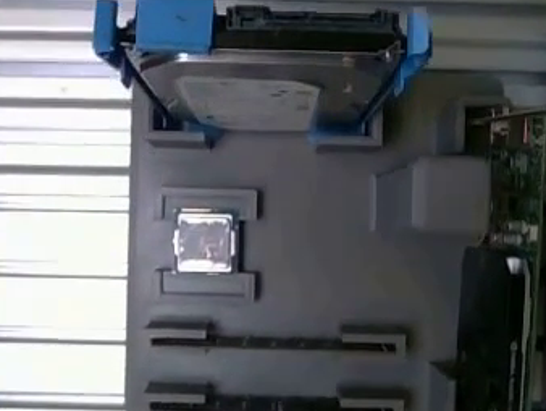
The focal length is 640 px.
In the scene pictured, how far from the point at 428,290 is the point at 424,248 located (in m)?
0.024

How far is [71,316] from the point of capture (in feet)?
1.232

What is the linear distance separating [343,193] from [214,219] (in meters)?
0.076

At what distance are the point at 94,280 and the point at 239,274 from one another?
0.292 feet

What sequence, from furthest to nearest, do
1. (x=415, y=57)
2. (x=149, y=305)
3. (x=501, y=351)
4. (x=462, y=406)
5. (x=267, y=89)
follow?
(x=149, y=305)
(x=462, y=406)
(x=501, y=351)
(x=267, y=89)
(x=415, y=57)

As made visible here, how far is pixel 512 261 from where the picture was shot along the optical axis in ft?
0.996

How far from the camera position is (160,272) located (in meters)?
0.359

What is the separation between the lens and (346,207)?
37.0cm

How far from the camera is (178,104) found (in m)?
0.302

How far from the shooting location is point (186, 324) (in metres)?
0.359

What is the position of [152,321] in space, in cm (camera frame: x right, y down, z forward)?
(-6.9, 6.7, 36.5)

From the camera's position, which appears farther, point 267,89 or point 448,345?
point 448,345

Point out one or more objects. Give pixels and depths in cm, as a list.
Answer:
- small square processor chip (202,241): 35.7 cm
- grey parts holder (281,271): 36.8 cm
- expansion card (516,190): 31.4 cm

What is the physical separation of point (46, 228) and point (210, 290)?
10.7 centimetres

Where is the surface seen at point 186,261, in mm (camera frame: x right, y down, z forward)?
(-48, 31, 356)

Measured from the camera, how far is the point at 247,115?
1.056ft

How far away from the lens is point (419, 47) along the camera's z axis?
21.4 centimetres

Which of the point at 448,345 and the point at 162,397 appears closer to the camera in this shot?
the point at 162,397
